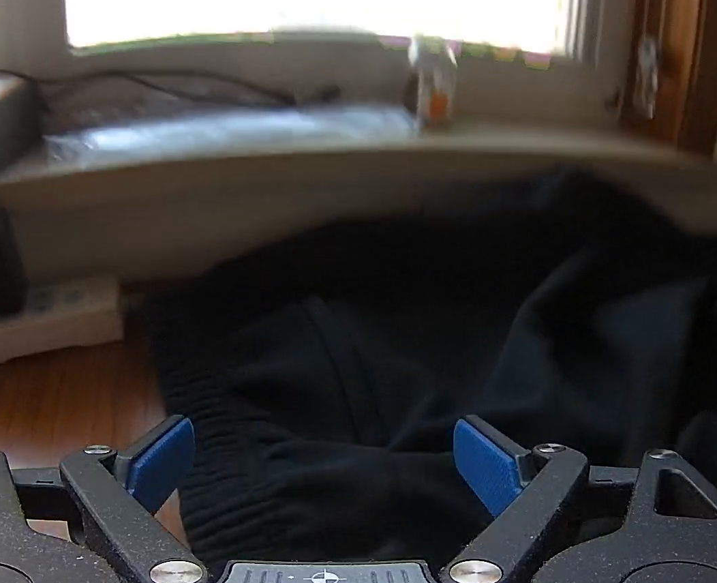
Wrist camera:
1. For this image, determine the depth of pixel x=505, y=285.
~36.2 cm
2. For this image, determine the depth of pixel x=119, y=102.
~35.8 cm
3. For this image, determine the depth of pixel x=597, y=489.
~8.9 cm
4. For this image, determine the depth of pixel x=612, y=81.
~53.4 cm
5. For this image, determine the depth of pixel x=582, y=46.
~51.8 cm
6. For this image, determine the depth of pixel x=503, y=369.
~25.9 cm
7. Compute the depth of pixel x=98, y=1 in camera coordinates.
~35.1 cm
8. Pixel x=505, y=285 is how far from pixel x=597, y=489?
~28.2 cm
